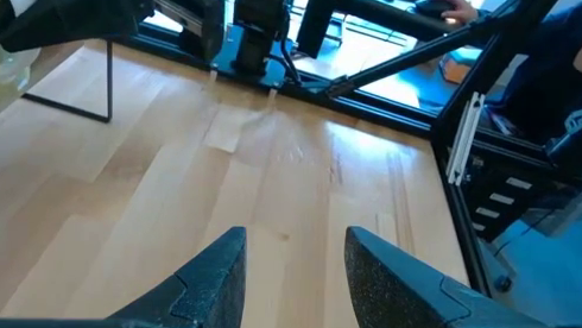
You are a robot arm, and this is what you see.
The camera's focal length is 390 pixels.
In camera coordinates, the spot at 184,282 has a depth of 7 cm.
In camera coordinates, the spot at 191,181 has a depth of 48 cm.
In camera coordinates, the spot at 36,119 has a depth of 47 cm.
